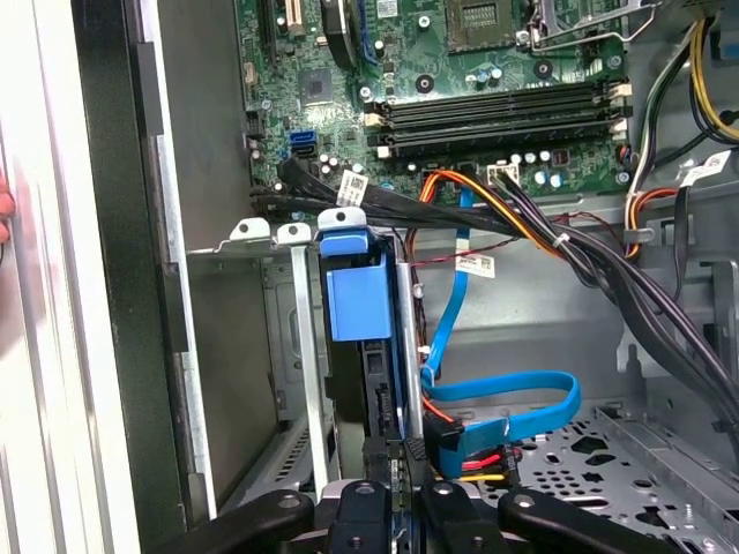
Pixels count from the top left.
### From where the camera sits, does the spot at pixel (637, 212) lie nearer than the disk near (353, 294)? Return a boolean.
False

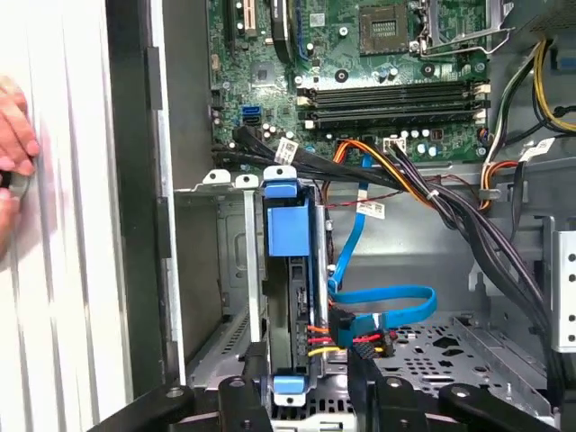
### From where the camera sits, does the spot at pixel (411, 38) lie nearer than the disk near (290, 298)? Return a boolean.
False

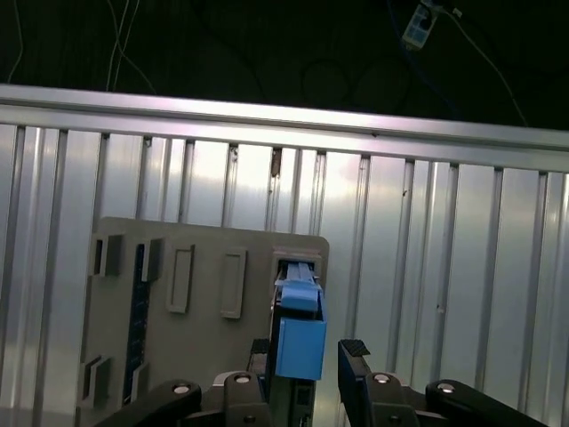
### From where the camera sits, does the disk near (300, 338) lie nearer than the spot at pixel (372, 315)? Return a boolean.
True

